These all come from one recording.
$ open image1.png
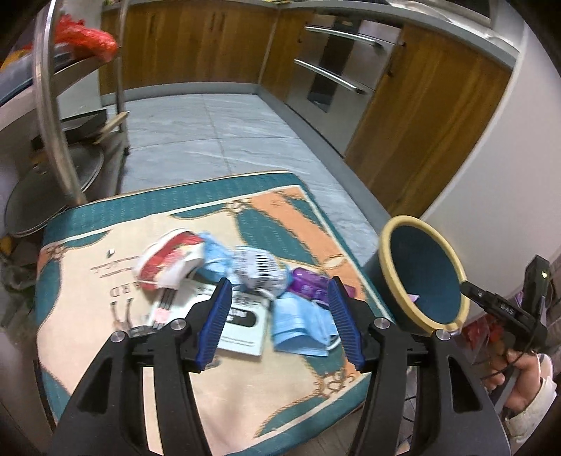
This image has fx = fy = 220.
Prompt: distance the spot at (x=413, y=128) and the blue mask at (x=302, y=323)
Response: 632 mm

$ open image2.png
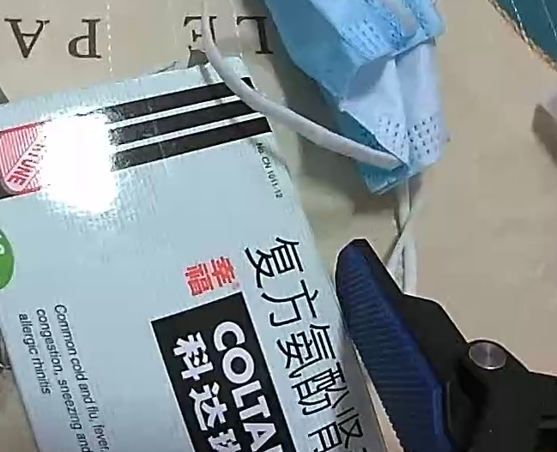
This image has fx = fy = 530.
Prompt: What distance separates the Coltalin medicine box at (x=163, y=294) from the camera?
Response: 103 mm

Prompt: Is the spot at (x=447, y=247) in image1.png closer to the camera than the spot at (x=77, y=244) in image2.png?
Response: no

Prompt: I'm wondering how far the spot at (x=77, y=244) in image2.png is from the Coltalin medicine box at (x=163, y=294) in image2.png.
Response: 20 mm

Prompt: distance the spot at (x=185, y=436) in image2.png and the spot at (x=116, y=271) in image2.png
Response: 37 mm

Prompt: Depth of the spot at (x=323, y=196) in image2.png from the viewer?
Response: 140 mm

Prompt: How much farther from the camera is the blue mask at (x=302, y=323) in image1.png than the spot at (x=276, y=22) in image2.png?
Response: 77 mm

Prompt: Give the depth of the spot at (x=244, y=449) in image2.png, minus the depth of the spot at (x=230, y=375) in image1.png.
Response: -85 mm

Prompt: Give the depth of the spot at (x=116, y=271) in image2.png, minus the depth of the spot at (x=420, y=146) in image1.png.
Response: -401 mm

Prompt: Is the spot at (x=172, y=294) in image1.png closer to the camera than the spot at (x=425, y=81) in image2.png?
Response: no

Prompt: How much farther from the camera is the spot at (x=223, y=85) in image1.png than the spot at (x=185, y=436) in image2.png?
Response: 1177 mm

